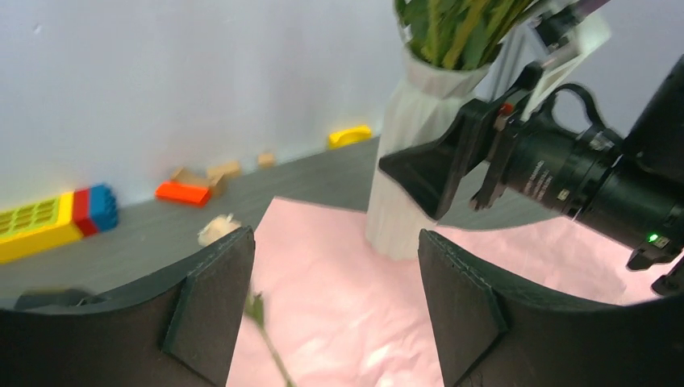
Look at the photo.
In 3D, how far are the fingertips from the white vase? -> approximately 16.9 cm
